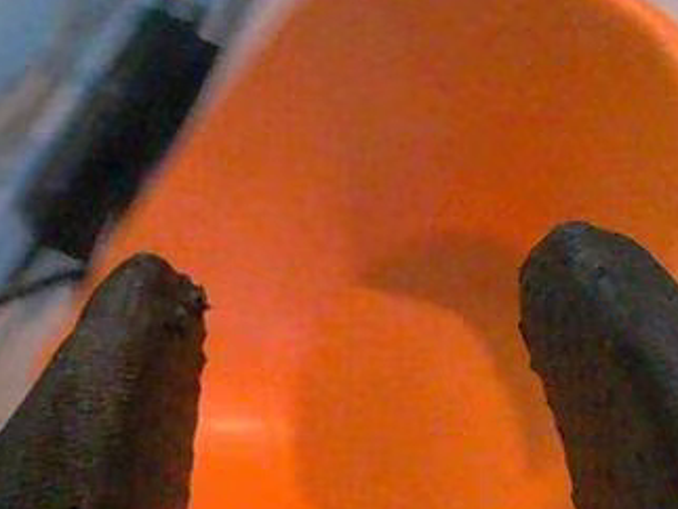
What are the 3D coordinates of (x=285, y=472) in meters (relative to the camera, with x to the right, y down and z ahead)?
(-0.016, 0.063, 0.245)

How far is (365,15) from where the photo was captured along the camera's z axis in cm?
23.2

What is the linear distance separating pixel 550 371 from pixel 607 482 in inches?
0.71

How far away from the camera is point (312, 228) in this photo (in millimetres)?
262

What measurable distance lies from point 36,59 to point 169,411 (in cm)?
39.0

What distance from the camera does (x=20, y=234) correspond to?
464 mm

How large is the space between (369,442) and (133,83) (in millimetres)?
253

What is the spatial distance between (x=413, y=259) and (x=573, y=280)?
157 mm

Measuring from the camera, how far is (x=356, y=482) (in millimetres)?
229

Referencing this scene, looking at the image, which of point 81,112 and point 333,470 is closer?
point 333,470

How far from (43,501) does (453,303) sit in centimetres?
17.7

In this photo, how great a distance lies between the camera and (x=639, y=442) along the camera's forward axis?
2.91 inches

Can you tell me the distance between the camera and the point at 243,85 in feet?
0.851

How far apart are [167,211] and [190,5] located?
20.3cm

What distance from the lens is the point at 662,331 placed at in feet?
0.251

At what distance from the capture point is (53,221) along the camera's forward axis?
42.6 cm

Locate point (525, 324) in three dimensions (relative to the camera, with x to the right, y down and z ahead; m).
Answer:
(0.024, 0.009, 0.109)

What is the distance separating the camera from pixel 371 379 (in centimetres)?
24.2

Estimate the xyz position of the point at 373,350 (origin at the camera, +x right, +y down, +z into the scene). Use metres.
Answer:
(0.010, 0.028, 0.246)
